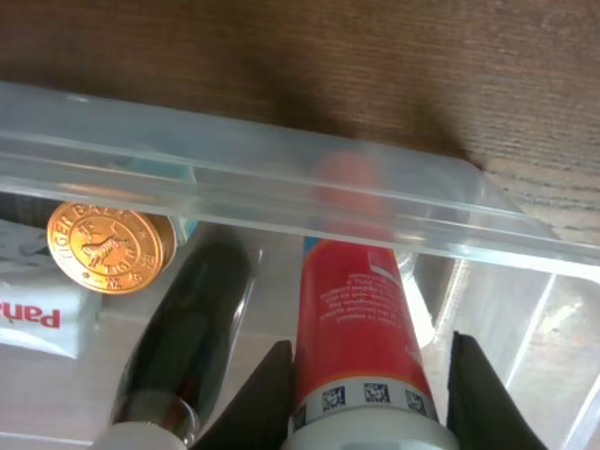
Work out how far left or right the dark bottle @ x=176, y=367 is from the claw. Close to 5.6 cm to the left.
Along the tool's pointing axis, how far past the tip is the dark bottle @ x=176, y=367? 3.8 cm from the fingertips.
wrist camera: gripper needs up or down to point at the dark bottle @ x=176, y=367? Direction: down.
